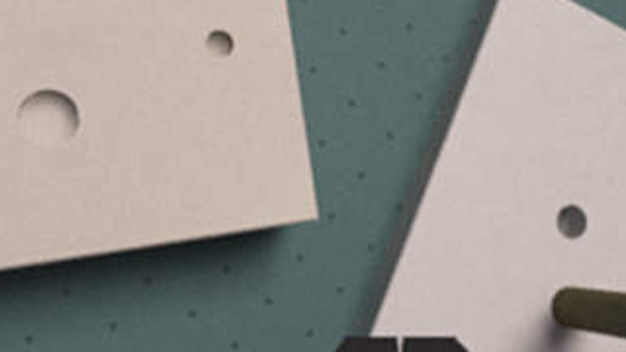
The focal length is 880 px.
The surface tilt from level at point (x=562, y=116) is 0°.
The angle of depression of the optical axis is 74°.
